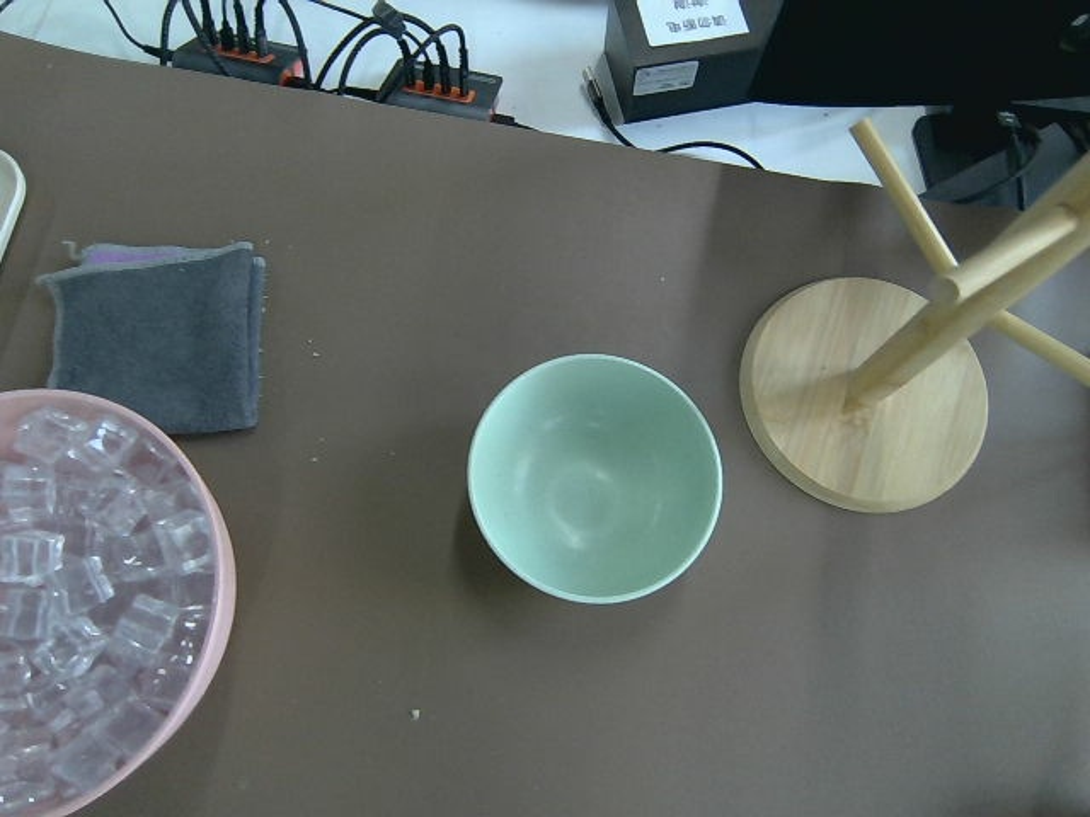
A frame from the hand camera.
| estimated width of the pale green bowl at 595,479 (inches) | 5 |
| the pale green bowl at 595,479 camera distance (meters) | 0.46 |
